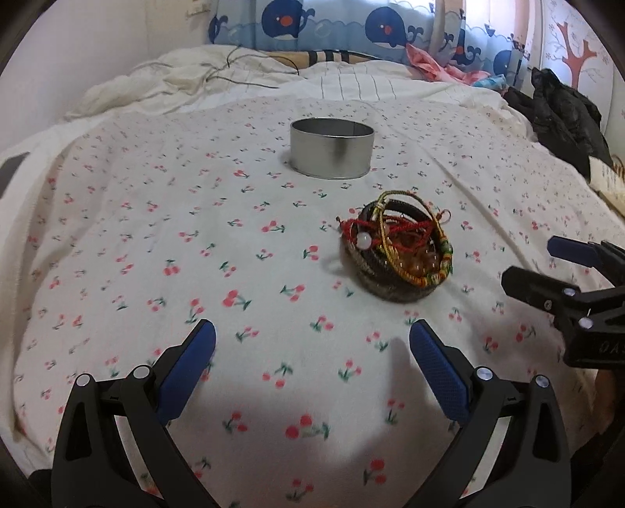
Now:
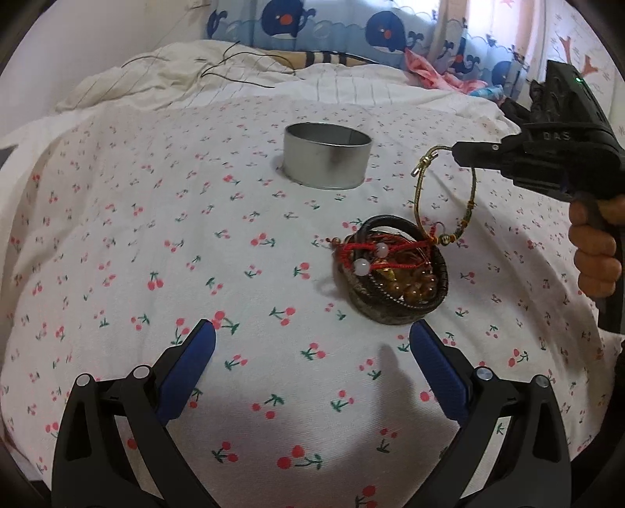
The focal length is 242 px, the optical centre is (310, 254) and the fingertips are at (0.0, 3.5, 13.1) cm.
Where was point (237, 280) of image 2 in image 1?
[249, 263]
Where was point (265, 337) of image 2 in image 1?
[275, 312]
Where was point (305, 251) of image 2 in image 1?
[313, 235]
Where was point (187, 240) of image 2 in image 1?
[201, 231]
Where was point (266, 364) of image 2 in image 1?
[276, 336]
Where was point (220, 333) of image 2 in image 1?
[233, 310]
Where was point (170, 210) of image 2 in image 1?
[184, 205]
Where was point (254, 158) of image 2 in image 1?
[263, 154]
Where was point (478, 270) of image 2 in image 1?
[483, 249]
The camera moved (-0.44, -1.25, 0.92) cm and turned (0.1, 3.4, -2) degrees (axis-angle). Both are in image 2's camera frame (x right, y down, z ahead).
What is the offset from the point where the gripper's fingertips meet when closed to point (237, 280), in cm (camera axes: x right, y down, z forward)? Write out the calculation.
Match in image 1: (249, 263)
Lens distortion: small
Without the rotation = (249, 263) rotated by (-0.1, -3.4, 2) degrees = (233, 261)
Shift in y = 261 - 280 = -19 px
Pixels from centre = 261 - 254 = 7 px
Depth = (focal length * move down - pixels from centre * move ahead) / shift = (242 * (-1.25) - 7 * 0.92) / (-19) = (-302.5 - 6.44) / (-19) = -308.94 / (-19) = 16.3 cm
Right of the camera ~ -5.1 cm
Down from the camera ~ 1.8 cm
From the fingertips = (right, down, depth) - fingertips = (-5.1, 1.8, 16.3) - (0.0, 3.5, 13.1) = (-5.1, -1.7, 3.2) cm
Between the fingers? no
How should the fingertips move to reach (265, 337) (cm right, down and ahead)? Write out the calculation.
Match in image 1: (275, 312)
Lens distortion: too large to triangulate
Depth ~ 12.5 cm
Right of the camera ~ -2.5 cm
Down from the camera ~ 4.5 cm
From the fingertips = (right, down, depth) - fingertips = (-2.5, 4.5, 12.5) - (0.0, 3.5, 13.1) = (-2.5, 1.0, -0.6) cm
Between the fingers? maybe
